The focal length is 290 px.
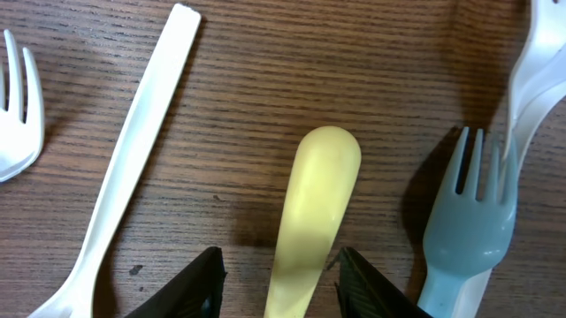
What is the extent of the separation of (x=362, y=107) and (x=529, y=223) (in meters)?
0.08

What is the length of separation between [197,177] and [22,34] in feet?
0.23

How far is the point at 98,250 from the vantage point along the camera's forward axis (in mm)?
104

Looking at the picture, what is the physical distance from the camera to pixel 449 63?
0.10 meters

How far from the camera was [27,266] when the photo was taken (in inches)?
4.22

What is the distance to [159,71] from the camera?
0.306 ft

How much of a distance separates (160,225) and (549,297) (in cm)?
16.2

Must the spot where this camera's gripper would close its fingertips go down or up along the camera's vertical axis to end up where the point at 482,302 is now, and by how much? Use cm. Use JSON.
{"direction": "down", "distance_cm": 2.7}

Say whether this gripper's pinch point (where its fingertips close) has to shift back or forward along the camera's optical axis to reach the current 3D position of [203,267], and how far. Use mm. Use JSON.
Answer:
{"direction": "back", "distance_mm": 20}

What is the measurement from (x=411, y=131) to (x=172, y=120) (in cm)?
8.4

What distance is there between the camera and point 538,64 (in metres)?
0.09

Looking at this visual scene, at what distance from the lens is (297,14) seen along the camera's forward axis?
0.304 ft

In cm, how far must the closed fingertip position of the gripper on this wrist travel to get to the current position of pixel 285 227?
1.1

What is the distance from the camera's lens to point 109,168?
0.320 feet

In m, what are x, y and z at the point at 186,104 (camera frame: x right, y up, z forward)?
(-0.033, 0.019, 0.097)

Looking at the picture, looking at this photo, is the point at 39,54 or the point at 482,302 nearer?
the point at 39,54

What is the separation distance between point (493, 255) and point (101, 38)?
14.8 centimetres

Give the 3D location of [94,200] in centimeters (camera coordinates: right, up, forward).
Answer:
(-6.9, -1.5, 10.3)

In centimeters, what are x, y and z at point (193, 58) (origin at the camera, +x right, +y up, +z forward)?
(-3.0, 3.3, 9.4)

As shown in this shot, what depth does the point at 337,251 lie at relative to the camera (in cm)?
11.1

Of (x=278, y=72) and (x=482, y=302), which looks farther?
(x=482, y=302)

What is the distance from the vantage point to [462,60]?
0.320ft

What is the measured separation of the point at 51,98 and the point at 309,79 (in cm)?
8.6

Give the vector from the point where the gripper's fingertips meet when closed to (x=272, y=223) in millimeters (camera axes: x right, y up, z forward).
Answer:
(-3, 10, 12)
